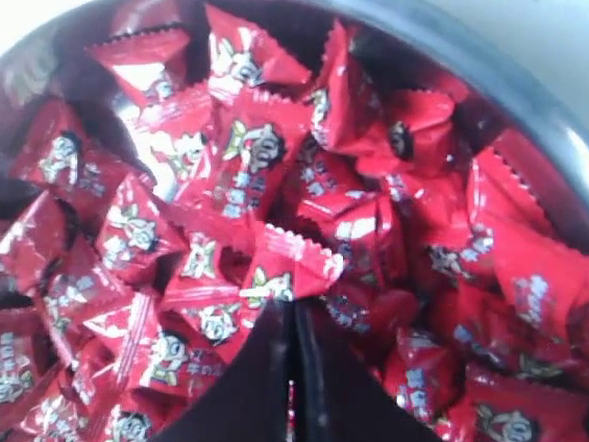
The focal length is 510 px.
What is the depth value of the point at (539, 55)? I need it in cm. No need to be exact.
approx. 13 cm
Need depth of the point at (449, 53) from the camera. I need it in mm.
approx. 99 mm
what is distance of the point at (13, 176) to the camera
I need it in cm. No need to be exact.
approx. 17 cm
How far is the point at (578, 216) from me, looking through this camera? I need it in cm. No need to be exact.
approx. 10 cm
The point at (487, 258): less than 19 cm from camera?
yes
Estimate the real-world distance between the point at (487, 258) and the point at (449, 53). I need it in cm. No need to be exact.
approx. 5 cm
